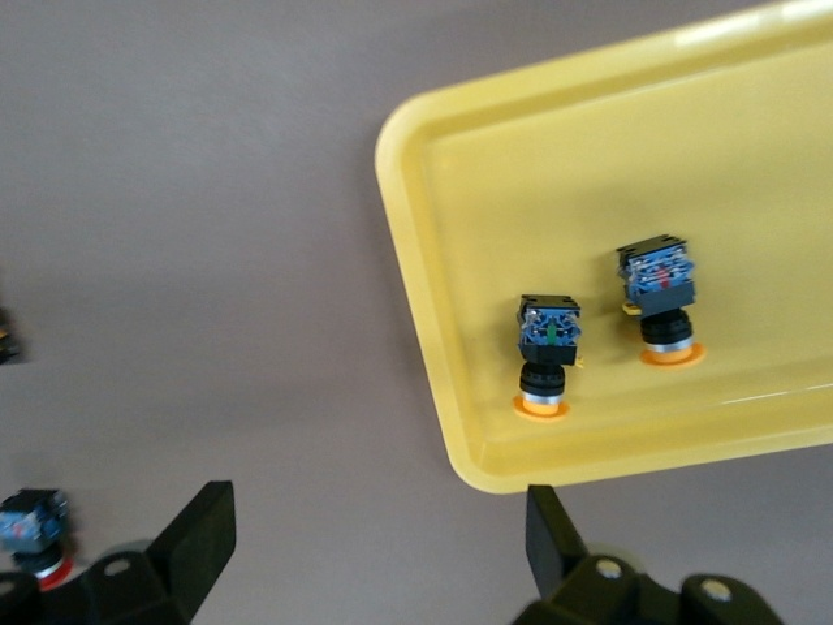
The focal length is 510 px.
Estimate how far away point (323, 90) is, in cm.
30.0
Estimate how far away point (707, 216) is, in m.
0.310
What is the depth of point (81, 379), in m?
0.376
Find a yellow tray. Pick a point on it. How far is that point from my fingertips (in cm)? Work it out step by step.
Where the fingertips would meet: pixel (386, 498), depth ≈ 16.4 cm
Yellow tray: pixel (690, 133), depth ≈ 29.4 cm
Ahead = object depth - fingertip depth = 29.4 - 16.4 = 13.0 cm
Right of the fingertips ≈ 17.0 cm
Down from the fingertips ≈ -16.6 cm
Straight-line distance = sqrt(ahead^2 + right^2 + down^2) = sqrt(13.0^2 + 17.0^2 + (-16.6)^2) = 27.1 cm
